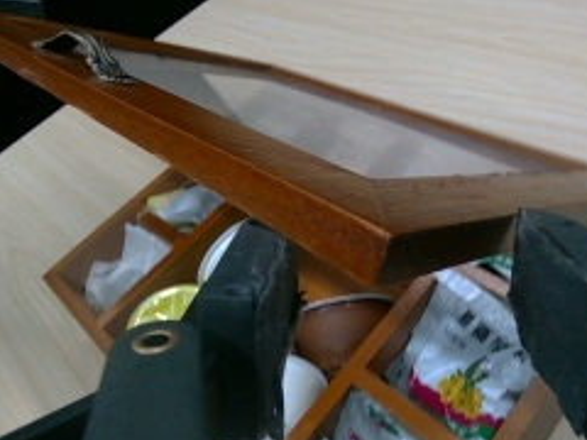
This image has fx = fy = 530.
<question>Which object, the spot at column 306, row 231 or the brown pod seen at column 336, row 328, has more distance to the camera?
A: the brown pod seen at column 336, row 328
B: the spot at column 306, row 231</question>
<answer>A</answer>
<question>Can you estimate how far the spot at column 40, row 157 is from the brown pod seen at column 336, row 328?
A: 208 millimeters
B: 403 millimeters</question>
<answer>B</answer>
<question>Please report the distance between the lens and the spot at column 33, row 174.
A: 339 millimeters
B: 512 millimeters</question>
<answer>B</answer>
<question>What distance is the spot at column 387, row 228 from the camera at?
A: 77 millimeters
B: 114 millimeters
C: 52 millimeters
D: 168 millimeters</question>
<answer>A</answer>
